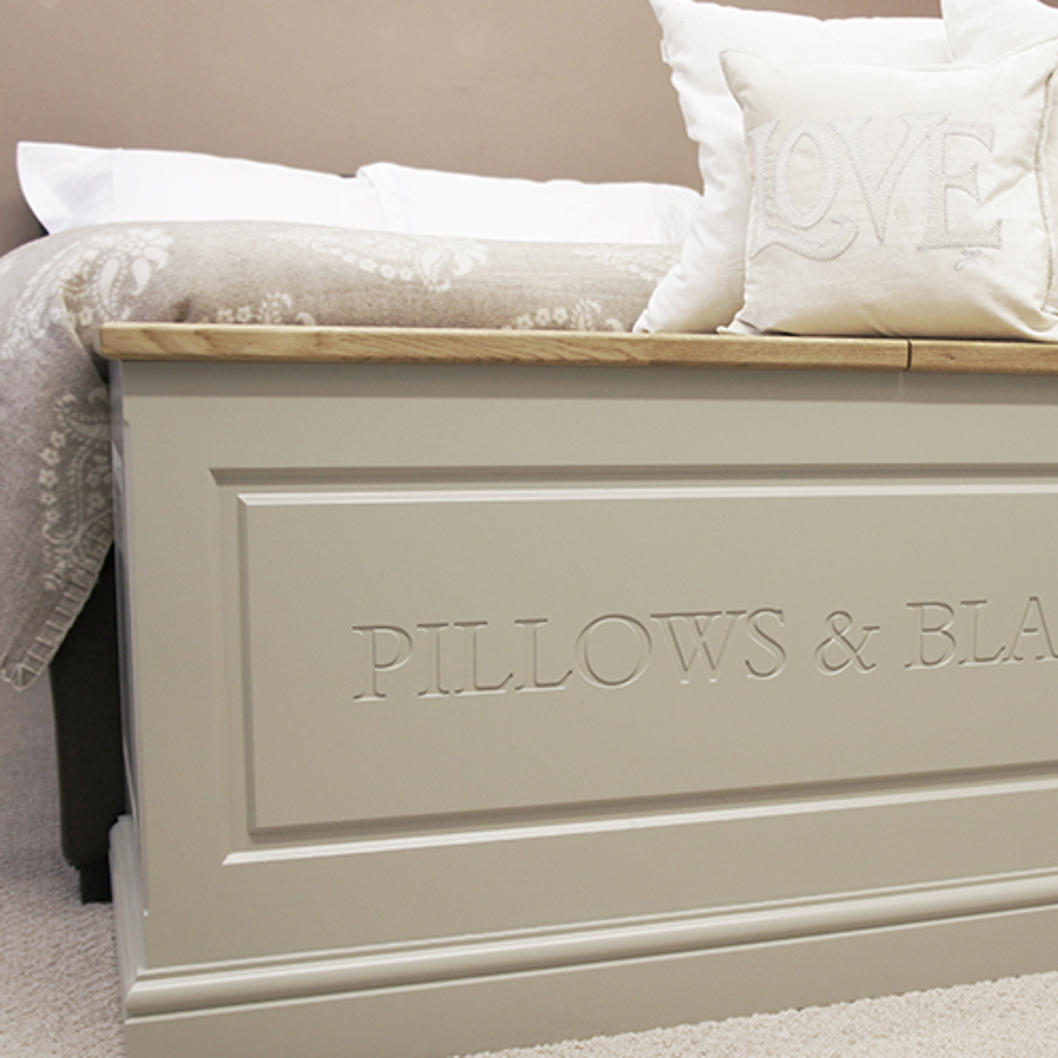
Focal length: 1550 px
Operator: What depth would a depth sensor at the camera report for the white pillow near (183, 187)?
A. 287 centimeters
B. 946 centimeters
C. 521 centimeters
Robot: A. 287 centimeters
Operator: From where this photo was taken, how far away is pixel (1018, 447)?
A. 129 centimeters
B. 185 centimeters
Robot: B. 185 centimeters
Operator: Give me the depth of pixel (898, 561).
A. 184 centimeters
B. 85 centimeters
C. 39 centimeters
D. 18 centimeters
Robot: A. 184 centimeters
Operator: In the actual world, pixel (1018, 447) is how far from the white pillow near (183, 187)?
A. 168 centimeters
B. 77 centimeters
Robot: A. 168 centimeters
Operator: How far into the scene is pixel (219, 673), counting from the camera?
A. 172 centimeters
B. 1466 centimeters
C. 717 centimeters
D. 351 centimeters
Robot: A. 172 centimeters
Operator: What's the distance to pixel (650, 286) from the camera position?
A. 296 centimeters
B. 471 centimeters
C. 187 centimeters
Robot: C. 187 centimeters
